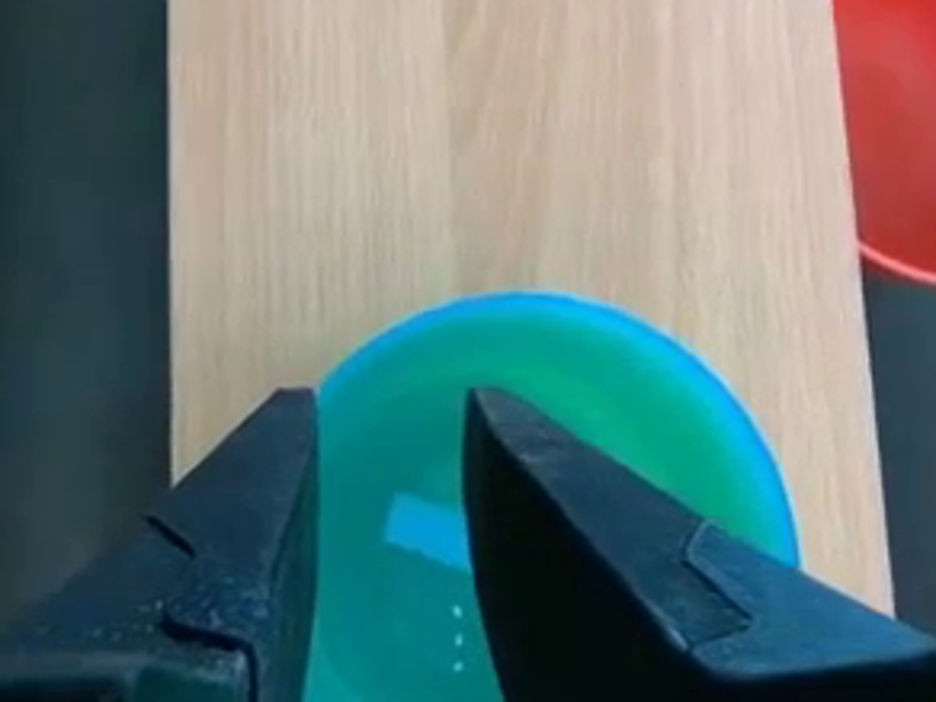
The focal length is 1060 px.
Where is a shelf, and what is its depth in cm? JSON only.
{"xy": [482, 17], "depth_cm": 29.5}
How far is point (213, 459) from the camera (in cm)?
8.7
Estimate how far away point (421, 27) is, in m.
0.292
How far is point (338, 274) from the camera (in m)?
0.277
